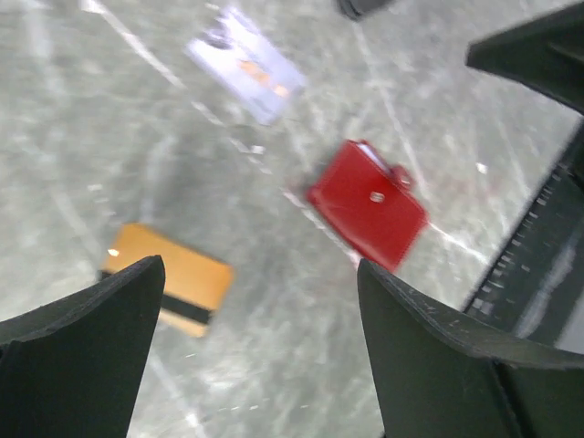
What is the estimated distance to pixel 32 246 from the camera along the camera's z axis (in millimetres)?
261

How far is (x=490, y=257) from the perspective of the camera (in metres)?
0.42

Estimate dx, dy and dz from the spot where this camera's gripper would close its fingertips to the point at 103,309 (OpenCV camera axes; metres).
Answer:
(-0.035, 0.004, -0.053)

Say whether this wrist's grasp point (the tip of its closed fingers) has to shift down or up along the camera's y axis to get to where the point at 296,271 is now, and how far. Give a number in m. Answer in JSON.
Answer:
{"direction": "down", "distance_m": 0.026}

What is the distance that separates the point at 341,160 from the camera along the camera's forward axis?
1.104 ft

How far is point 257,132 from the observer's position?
12.86 inches

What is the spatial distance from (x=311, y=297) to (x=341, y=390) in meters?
0.09

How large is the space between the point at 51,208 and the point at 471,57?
0.28 m

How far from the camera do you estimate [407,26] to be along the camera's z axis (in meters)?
0.39

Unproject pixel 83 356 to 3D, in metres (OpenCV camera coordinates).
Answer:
(-0.047, 0.031, 0.086)

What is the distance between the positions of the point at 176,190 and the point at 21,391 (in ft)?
0.80

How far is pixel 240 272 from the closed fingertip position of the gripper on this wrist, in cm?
17.0

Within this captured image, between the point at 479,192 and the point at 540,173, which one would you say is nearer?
the point at 479,192

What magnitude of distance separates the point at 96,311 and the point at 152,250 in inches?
7.84

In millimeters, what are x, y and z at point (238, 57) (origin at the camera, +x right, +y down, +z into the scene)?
(-44, -132, 320)

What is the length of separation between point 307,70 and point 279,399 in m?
0.28

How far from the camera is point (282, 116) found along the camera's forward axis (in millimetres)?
336

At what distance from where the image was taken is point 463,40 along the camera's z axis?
1.371 feet

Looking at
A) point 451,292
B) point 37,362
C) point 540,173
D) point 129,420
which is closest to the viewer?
point 37,362

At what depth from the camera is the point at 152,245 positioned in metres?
0.28

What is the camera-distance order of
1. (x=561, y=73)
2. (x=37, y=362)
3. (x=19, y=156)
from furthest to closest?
1. (x=19, y=156)
2. (x=561, y=73)
3. (x=37, y=362)

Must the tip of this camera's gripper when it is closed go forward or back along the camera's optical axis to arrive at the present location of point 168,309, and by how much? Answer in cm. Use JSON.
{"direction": "forward", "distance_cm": 13.7}

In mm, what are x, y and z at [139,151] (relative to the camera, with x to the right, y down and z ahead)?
(-115, -51, 290)

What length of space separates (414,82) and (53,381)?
39.4 centimetres

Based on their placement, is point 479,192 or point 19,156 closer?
point 19,156

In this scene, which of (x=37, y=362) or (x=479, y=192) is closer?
(x=37, y=362)

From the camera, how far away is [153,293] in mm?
136
